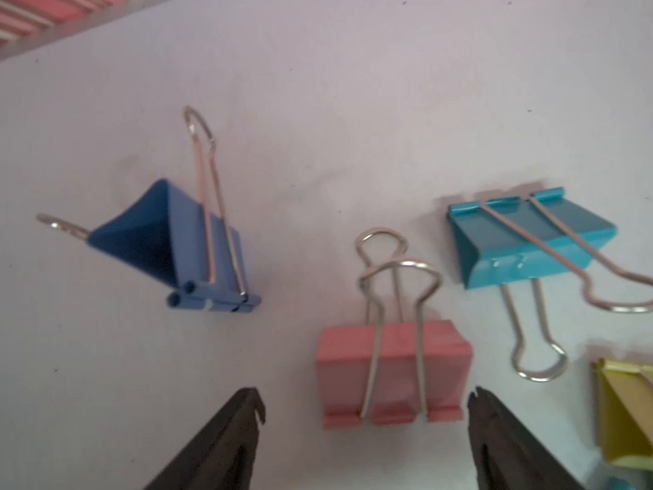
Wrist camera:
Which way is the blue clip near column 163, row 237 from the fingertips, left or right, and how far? 55 millimeters to the left
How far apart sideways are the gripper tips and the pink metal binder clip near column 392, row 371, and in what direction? 10 millimeters to the right
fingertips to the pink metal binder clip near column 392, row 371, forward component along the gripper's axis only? 6 millimeters
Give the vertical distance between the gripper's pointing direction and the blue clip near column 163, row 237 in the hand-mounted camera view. 48 millimeters up
